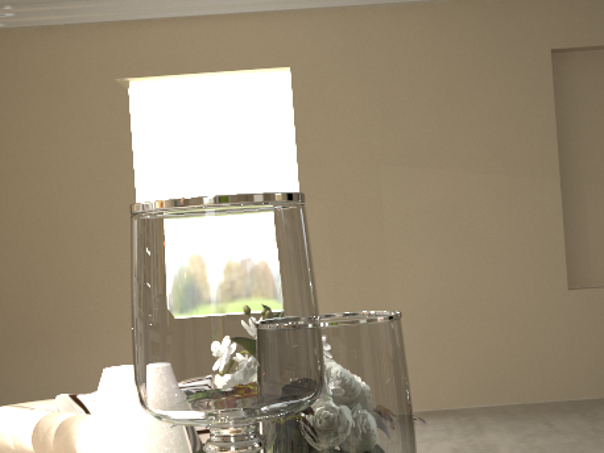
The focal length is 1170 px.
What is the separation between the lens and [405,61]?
6442 mm

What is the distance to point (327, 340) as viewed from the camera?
1.65 m

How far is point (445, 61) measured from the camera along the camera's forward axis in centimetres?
644

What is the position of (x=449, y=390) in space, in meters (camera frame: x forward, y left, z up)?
(6.40, -0.81, -0.90)

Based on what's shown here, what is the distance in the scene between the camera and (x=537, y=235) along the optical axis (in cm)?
642

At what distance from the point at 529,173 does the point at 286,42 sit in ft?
4.98

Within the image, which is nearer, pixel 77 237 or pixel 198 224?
pixel 198 224

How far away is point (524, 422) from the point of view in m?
5.76

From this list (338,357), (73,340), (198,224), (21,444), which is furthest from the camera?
(73,340)

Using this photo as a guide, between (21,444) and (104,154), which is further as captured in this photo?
(104,154)

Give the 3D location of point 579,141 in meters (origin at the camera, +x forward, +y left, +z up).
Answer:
(6.58, -1.57, 0.48)

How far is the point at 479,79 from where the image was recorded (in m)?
6.44

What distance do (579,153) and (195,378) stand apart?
17.9ft

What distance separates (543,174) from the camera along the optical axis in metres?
6.43

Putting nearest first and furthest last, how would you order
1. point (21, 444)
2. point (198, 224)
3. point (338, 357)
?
point (198, 224) < point (338, 357) < point (21, 444)

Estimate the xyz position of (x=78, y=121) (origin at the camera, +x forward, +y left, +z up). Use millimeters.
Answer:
(6429, 1224, 574)

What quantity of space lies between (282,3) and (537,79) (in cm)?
146

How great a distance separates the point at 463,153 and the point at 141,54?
1849 mm

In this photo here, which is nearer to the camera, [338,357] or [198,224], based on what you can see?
[198,224]

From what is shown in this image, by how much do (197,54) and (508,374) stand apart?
2.46 meters

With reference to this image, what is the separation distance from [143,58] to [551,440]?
118 inches

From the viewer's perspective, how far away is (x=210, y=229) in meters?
1.44

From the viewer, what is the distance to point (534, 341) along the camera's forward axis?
641cm
